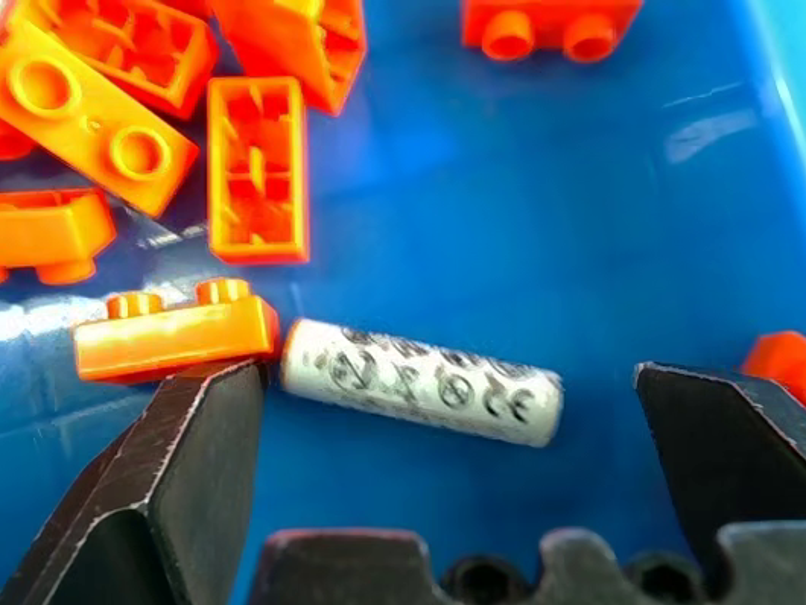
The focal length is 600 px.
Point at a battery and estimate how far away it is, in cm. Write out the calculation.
Position in the image: (364, 371)
Opposite edges: (283, 353), (560, 412)
Size in pixels = sqrt((560 - 283)^2 + (412 - 353)^2) = 283 px
Physical size: about 4.8 cm
Distance from the camera = focal length * physical size / size in pixels = 600 * 4.8 / 283 = 10.2 cm
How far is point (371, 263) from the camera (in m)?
0.116
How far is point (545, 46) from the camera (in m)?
0.117
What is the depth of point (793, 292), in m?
0.112
